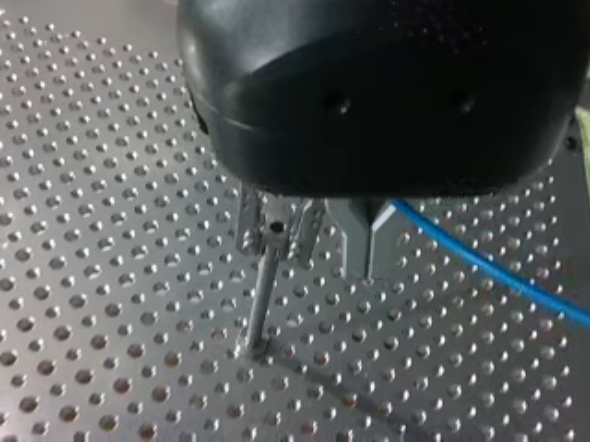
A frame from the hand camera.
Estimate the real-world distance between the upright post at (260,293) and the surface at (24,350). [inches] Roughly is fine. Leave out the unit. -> 5
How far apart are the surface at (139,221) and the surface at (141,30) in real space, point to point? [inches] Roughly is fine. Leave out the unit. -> 7
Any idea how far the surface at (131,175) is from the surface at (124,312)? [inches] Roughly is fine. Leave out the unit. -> 4
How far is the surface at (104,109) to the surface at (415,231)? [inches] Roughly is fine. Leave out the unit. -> 9
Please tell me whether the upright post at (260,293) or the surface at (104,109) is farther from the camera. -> surface at (104,109)
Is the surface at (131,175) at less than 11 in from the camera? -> No
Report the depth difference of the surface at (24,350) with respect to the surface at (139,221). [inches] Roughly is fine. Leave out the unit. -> -2
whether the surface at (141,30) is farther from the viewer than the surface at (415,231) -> Yes
